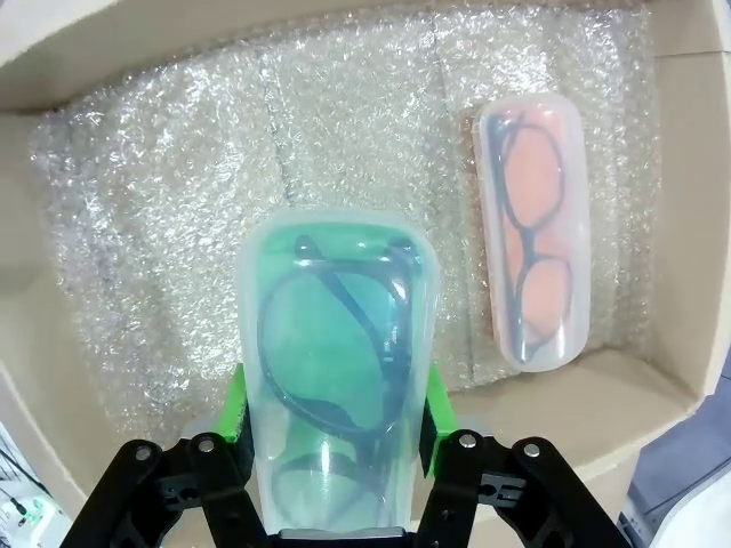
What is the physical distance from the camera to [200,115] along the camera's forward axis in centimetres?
19.3

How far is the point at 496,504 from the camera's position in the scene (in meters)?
0.098

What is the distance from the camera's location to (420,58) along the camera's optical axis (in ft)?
0.642

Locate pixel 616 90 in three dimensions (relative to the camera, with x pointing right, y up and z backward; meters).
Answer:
(0.146, 0.112, -0.193)

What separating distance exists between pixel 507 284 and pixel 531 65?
0.416ft

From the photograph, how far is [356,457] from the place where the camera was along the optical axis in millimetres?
126

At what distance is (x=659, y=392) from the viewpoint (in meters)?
0.215

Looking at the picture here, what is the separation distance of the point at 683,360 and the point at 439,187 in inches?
7.62

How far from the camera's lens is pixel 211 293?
226 millimetres

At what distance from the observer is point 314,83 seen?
19.5 cm

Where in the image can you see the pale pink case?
(533, 227)

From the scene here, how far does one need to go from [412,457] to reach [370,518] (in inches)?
1.12

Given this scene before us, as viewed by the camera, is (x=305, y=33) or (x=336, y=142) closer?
(x=305, y=33)

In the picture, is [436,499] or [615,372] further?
[615,372]

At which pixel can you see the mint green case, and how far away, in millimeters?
(336,331), 121 millimeters

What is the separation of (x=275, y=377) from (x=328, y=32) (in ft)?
0.539

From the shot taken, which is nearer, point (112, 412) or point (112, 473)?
point (112, 473)

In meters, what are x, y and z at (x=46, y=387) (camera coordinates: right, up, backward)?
(-0.150, -0.050, -0.149)

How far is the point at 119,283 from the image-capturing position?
0.206m
